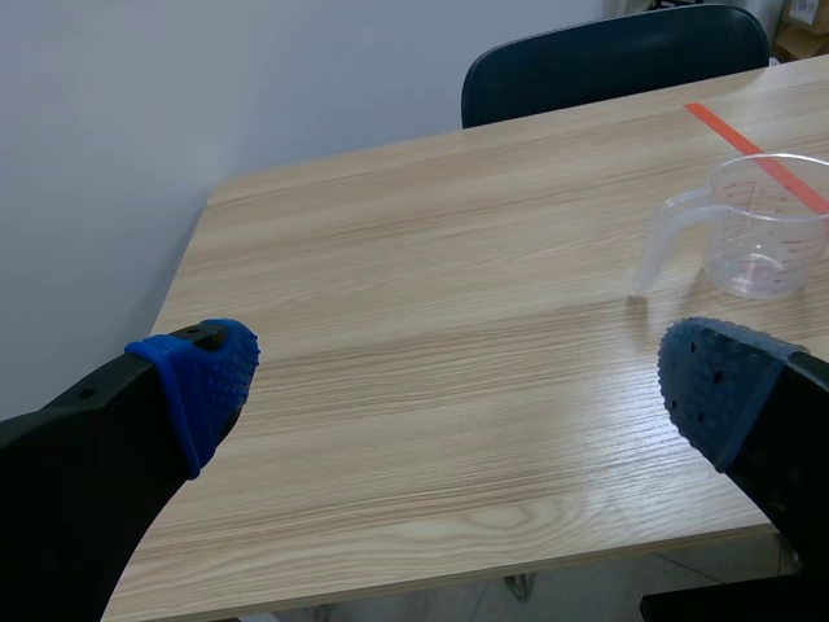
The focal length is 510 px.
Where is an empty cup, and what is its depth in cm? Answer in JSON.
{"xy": [758, 227], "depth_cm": 35.0}
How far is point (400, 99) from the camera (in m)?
1.019
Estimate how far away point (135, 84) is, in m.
0.588
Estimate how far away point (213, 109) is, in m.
0.679
